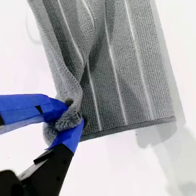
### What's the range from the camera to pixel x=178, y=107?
roughly 17.6 cm

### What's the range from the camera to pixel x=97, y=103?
roughly 16.0 cm

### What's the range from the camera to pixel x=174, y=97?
roughly 17.7 cm

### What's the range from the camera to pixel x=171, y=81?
roughly 17.6 cm

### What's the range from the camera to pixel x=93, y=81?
roughly 16.1 cm

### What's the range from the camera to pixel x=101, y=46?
roughly 16.2 cm

